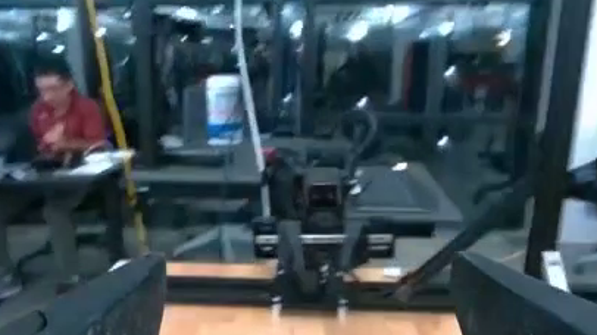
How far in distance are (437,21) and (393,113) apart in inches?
25.38

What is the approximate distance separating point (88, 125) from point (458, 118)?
231.5 centimetres

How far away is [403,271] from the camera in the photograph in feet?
2.98

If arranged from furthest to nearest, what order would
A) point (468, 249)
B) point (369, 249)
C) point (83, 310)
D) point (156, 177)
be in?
point (156, 177), point (468, 249), point (369, 249), point (83, 310)

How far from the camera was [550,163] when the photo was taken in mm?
762

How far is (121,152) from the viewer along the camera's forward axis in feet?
8.44

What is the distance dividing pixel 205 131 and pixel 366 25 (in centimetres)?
191.7

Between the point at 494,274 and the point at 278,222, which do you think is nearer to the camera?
the point at 494,274

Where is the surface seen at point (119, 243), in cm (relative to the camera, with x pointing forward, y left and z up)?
(256.4, 99.2, -42.0)

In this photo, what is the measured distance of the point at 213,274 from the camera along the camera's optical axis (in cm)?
90.4

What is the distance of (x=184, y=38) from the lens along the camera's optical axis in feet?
9.31

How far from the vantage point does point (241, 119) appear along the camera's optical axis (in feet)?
5.21

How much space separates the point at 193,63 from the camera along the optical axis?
112.59 inches

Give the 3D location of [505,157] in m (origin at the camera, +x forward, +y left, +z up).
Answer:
(3.245, -1.366, 0.059)

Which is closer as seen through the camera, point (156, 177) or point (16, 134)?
point (156, 177)

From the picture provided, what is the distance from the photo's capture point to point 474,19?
124.34 inches

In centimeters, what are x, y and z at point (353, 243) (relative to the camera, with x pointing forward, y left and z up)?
(58.9, -6.7, -9.4)

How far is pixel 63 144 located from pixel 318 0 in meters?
1.76

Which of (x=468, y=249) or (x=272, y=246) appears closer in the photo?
(x=272, y=246)

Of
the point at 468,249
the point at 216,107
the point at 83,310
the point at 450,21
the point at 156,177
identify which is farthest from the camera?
the point at 450,21

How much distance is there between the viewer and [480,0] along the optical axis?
123.78 inches

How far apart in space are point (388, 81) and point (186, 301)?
2.63 metres

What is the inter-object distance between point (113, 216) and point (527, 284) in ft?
8.80
